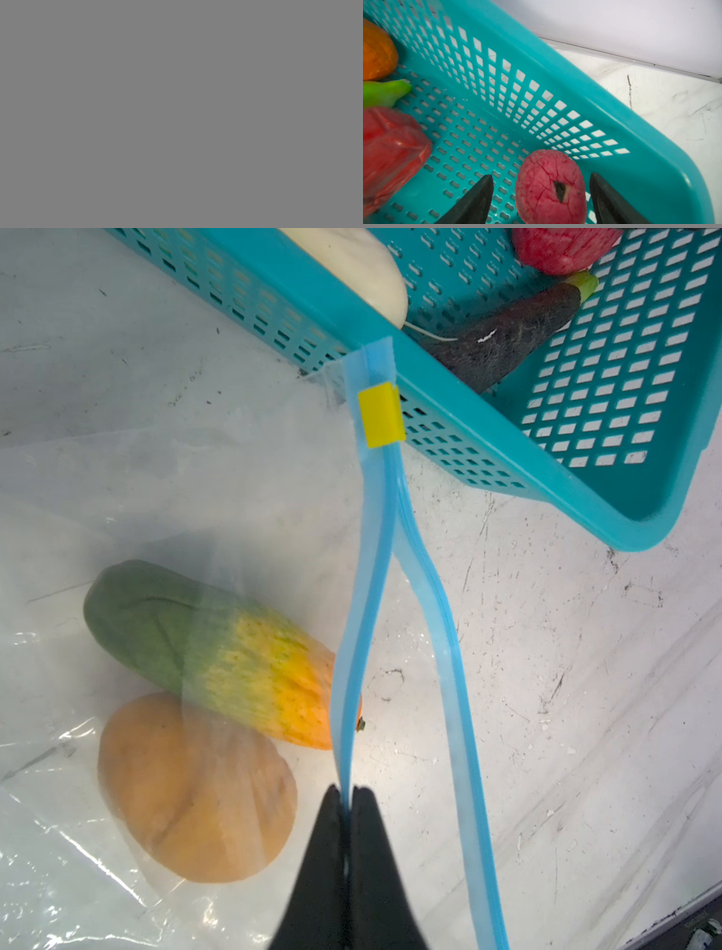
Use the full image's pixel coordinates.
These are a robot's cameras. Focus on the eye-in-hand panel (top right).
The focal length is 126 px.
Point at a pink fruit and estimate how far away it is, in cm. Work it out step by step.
Location: (549, 186)
Edge pixels: (515, 186), (585, 186)
Size in the image = 585 - 515 = 70 px
Real size: about 5.7 cm
Distance from the camera = focal length * real size / size in the image = 126 * 5.7 / 70 = 10.3 cm
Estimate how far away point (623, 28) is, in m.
0.188
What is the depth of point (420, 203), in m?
0.121
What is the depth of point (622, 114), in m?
0.073
